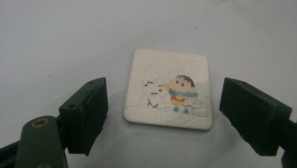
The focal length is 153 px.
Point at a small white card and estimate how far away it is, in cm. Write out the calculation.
Pixel: (167, 91)
Opposite edges: (129, 84), (210, 93)
Apparent size = √((210 - 129)² + (93 - 84)²) = 81 px
Physical size ≈ 5.8 cm
Depth = focal length × physical size / apparent size = 153 × 5.8 / 81 = 11.0 cm
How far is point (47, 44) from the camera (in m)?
0.129
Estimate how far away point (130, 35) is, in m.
0.133
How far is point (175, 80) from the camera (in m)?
0.109
